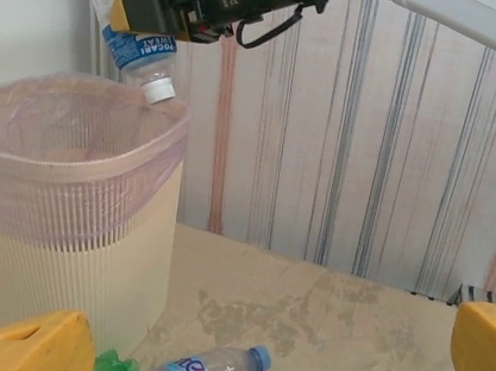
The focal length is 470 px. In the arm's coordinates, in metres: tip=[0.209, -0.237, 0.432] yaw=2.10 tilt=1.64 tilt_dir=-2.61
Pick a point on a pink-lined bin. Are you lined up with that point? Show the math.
Pink-lined bin: at (67, 255)
Spot straight below the gripper: below the picture
Gap right in the picture ≈ -0.179 m
Gap up in the picture ≈ 0.311 m
Picture right, in the arm's axes = (cos(yaw), sin(yaw)) = (cos(2.10), sin(2.10)) = (-0.505, 0.863)
Picture up, in the arm's axes = (-sin(yaw), cos(yaw)) = (-0.863, -0.505)
Move = gap right * picture right + gap up * picture up = -0.179 * (-0.505, 0.863) + 0.311 * (-0.863, -0.505) = (-0.178, -0.312) m
Goal = tip + move = (0.209, -0.237) + (-0.178, -0.312) = (0.031, -0.549) m
Distance to move = sqrt((-0.178)^2 + (-0.312)^2) = 0.359 m
Lined up (within 0.02 m)? 0.359 >= 0.02, so no
